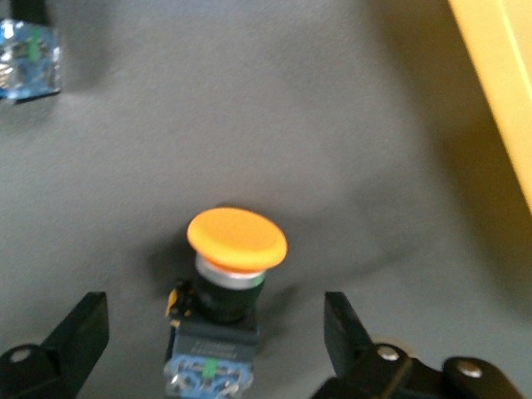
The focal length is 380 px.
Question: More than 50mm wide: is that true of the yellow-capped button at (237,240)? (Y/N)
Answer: N

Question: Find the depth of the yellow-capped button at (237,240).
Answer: The scene depth at the yellow-capped button at (237,240) is 146mm.

